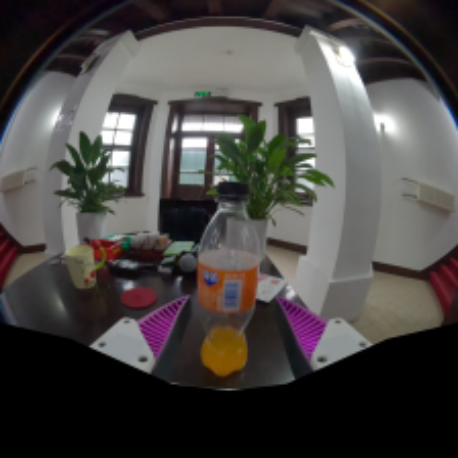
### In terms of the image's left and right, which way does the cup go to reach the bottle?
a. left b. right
b. right

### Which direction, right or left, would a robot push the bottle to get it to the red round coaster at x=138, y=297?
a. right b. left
b. left

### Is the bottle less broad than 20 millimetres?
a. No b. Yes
a. No

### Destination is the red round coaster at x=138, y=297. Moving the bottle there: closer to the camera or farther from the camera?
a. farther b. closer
a. farther

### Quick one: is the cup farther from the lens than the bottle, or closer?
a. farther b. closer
a. farther

